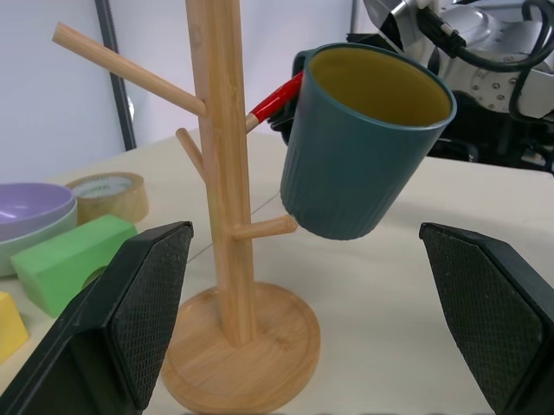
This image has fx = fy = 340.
- low short peg in frame: yep
- the point at (239, 114) depth estimate: 18.0cm
